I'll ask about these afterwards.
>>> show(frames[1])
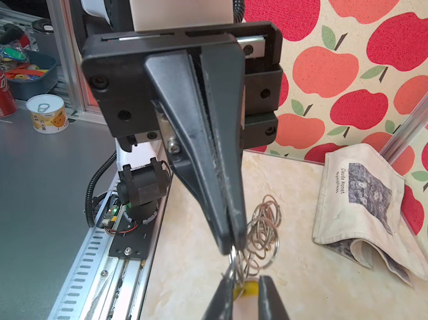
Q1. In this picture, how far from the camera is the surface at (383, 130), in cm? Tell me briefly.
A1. Approximately 75.8 centimetres.

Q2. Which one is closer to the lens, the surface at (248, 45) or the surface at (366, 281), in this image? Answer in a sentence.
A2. The surface at (248, 45) is closer.

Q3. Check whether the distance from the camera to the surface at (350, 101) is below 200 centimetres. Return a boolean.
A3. true

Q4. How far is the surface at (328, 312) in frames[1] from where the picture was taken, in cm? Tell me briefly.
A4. Around 48.2 centimetres.

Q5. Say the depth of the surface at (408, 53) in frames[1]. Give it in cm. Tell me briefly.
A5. About 58.8 centimetres from the camera.

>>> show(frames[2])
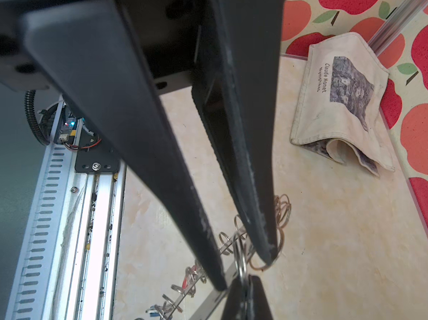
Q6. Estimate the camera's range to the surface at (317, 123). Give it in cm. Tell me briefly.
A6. About 55.5 centimetres from the camera.

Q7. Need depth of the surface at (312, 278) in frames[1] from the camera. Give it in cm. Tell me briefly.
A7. Depth: 52.7 centimetres.

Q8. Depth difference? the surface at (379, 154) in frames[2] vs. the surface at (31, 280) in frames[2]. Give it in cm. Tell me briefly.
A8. 15.3 centimetres farther.

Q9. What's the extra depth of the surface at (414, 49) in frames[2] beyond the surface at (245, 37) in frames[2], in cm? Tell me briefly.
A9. Something like 55.3 centimetres.

